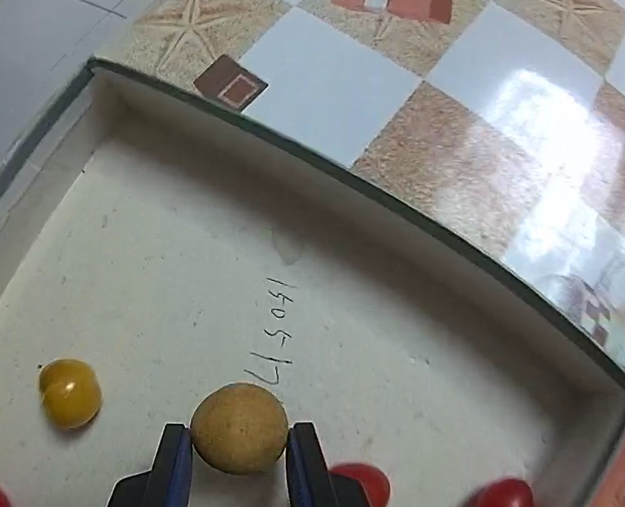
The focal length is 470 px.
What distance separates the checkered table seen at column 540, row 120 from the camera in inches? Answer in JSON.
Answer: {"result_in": 6.7}
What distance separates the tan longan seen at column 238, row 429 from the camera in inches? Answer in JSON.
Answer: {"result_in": 4.3}
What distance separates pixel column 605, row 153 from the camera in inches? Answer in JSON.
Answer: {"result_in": 6.5}
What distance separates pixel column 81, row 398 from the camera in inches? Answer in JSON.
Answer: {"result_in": 5.1}
